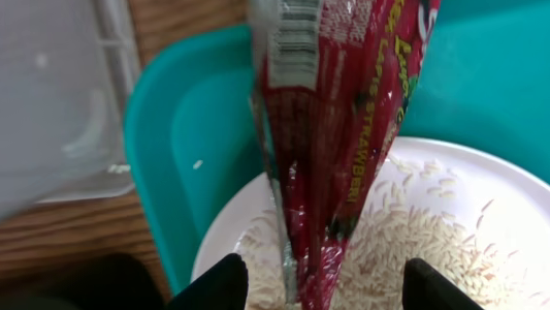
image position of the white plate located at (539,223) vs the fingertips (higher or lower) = Higher
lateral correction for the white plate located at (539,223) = Right by 8.4 centimetres
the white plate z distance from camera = 13.0 centimetres
